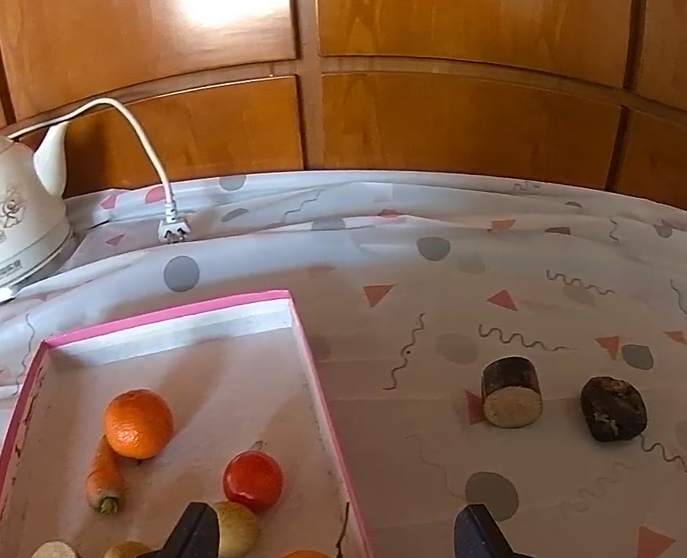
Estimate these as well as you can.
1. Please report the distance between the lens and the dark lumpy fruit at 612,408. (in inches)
~9.2 inches
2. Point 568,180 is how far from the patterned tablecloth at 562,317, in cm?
~27.4 centimeters
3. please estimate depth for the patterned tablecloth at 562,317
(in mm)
~346 millimeters
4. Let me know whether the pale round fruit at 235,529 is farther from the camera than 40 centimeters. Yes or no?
No
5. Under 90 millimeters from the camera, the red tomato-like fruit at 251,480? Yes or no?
No
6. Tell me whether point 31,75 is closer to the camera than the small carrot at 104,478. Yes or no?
No
